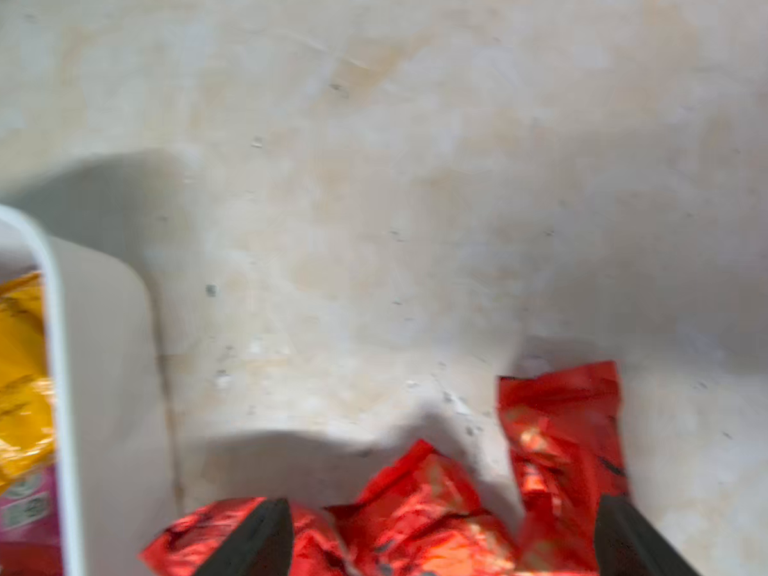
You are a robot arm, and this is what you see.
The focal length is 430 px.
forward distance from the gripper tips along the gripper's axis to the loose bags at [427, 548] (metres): 0.048
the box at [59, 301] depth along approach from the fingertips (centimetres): 8.3
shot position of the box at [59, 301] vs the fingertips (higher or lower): higher
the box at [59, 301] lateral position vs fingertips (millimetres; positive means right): -141
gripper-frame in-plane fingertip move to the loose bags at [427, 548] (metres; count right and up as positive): (0.003, -0.079)
